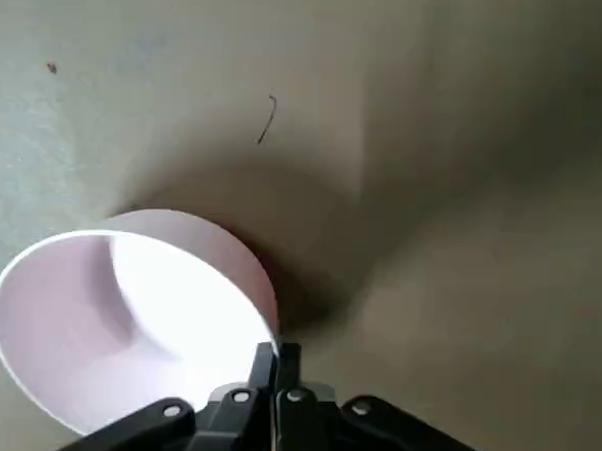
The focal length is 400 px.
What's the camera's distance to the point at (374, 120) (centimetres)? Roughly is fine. 16 cm
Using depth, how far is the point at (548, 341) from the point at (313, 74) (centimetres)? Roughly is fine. 18 cm
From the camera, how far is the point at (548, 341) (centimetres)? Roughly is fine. 21 cm
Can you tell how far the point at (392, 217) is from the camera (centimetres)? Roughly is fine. 18 cm
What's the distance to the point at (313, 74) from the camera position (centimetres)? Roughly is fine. 15 cm
